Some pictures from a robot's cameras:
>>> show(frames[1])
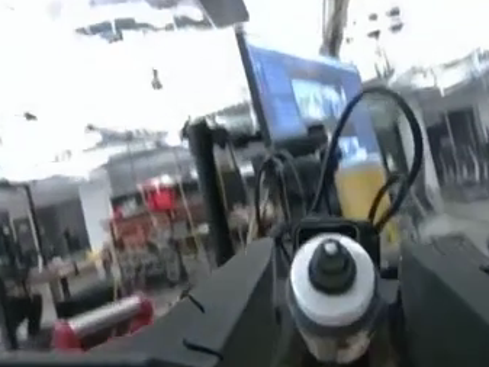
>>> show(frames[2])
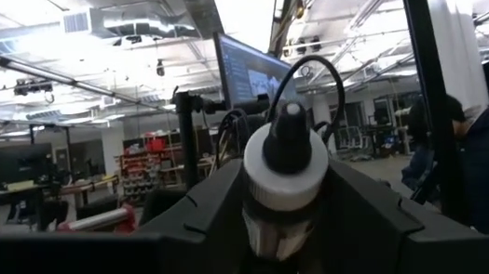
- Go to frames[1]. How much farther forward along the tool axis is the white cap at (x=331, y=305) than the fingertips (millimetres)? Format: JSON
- {"answer_mm": 34}
